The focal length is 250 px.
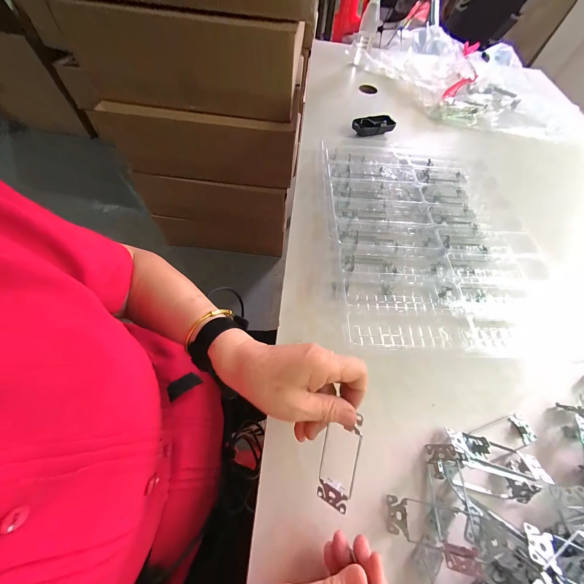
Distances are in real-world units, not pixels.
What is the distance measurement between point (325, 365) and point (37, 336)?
0.705 feet

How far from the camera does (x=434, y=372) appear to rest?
1.133ft

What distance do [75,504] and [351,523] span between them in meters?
0.249

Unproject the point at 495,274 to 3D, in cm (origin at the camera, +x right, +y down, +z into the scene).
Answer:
(32.8, -2.8, 39.8)

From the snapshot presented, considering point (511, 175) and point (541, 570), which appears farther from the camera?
point (511, 175)

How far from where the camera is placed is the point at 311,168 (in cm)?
56.9

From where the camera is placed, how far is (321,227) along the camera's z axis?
0.484m

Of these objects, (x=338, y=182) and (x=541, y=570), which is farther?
(x=338, y=182)

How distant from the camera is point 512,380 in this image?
34.5 cm

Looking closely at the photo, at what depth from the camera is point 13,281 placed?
0.528 feet

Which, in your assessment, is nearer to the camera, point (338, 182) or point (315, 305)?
point (315, 305)

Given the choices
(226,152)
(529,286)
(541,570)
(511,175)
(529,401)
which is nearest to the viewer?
(541,570)

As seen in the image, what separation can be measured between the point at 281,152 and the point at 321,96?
0.199 metres

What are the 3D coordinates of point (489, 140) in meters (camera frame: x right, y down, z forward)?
(0.508, -0.391, 0.635)

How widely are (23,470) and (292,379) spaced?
17.7cm

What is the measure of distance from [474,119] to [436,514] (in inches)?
35.64

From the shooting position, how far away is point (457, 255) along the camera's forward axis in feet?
1.329

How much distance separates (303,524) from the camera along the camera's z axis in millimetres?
259

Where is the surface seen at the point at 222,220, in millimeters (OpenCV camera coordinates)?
(-326, -335, 1156)

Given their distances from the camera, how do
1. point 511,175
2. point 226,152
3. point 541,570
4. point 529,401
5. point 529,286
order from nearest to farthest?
1. point 541,570
2. point 529,401
3. point 529,286
4. point 511,175
5. point 226,152

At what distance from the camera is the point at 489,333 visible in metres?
0.350

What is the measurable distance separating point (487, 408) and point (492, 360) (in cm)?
6.5

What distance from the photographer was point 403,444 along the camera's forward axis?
1.015 ft
